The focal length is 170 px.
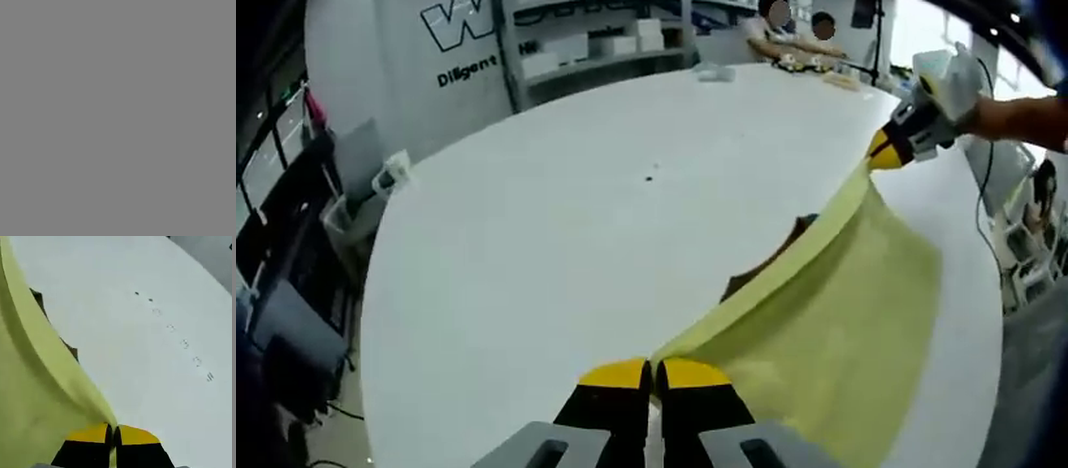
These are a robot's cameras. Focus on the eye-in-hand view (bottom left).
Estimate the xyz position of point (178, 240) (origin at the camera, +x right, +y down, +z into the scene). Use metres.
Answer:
(0.831, -1.426, 1.767)

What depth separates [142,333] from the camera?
290 mm

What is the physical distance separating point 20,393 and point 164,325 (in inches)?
10.89

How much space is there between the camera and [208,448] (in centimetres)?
22.1

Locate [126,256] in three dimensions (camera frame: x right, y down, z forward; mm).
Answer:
(31, -266, 428)

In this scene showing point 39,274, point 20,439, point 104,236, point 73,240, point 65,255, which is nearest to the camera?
point 20,439

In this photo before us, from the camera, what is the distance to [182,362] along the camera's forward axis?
0.291 metres

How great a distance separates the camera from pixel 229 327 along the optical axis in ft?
1.492

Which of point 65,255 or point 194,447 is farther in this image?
point 65,255

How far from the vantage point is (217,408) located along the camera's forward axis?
0.887ft

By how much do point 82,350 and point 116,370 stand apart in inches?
2.11

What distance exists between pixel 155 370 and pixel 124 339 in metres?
0.068

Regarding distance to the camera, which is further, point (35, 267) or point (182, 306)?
point (182, 306)

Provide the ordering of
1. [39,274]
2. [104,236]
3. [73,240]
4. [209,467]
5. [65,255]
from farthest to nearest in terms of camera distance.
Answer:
[104,236]
[73,240]
[65,255]
[39,274]
[209,467]

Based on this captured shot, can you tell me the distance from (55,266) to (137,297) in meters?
0.183

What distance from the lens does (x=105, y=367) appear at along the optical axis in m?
0.232

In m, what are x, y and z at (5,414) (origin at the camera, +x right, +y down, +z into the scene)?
(-0.105, 0.062, 0.132)

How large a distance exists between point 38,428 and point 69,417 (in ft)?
0.107

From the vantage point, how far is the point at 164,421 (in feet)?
0.726

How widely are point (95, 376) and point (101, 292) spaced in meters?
0.169

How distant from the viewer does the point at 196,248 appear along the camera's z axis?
1.878m

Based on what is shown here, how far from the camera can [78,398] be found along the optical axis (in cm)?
14.7
